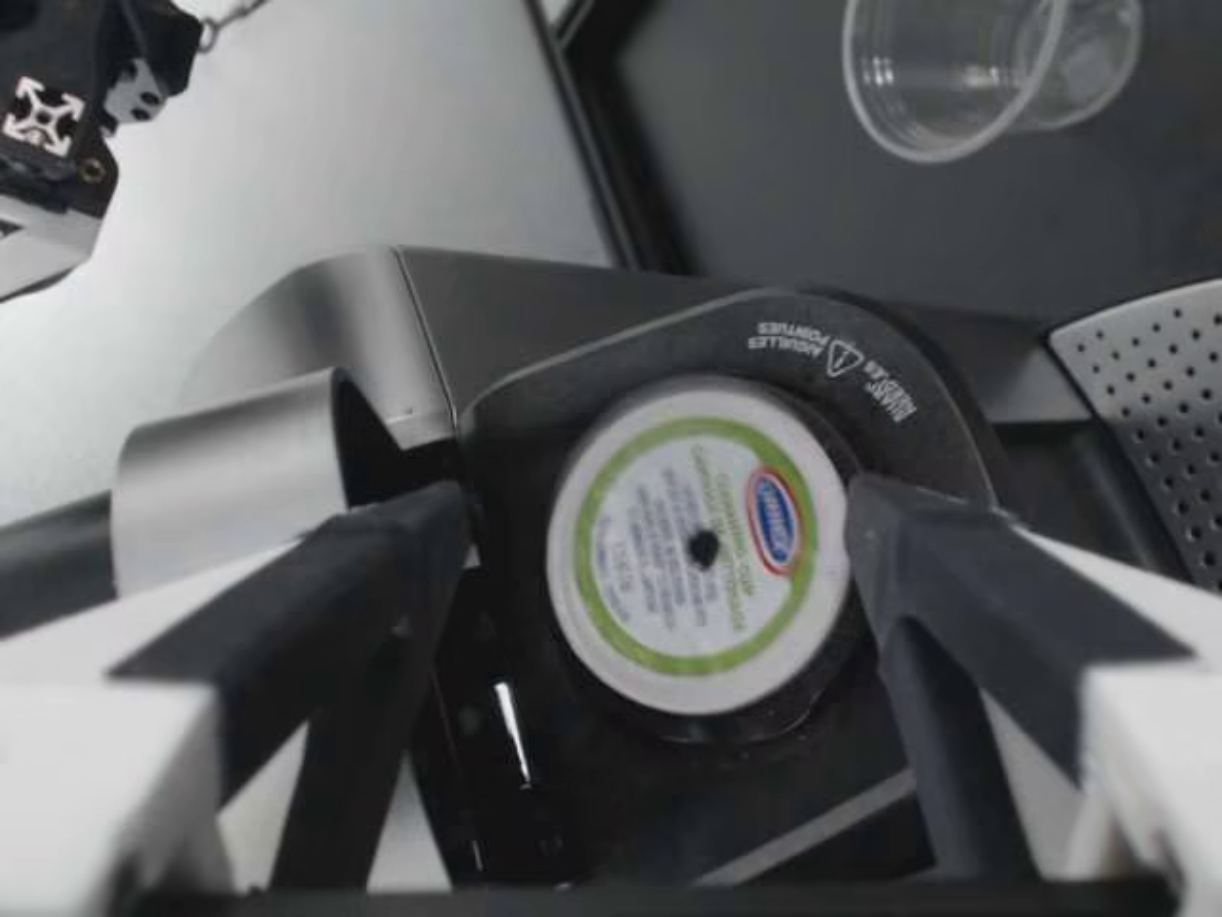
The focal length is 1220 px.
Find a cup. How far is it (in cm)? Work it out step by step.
Pixel: (944, 75)
Opposite edges: (846, 82), (1125, 82)
Span in the image = 1125 - 846 = 279 px
Physical span ≈ 9.8 cm
Distance = focal length * physical span / span in the image = 1220 * 9.8 / 279 = 42.9 cm
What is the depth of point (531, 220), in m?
0.69
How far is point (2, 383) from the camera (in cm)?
60.4
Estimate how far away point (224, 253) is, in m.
0.66
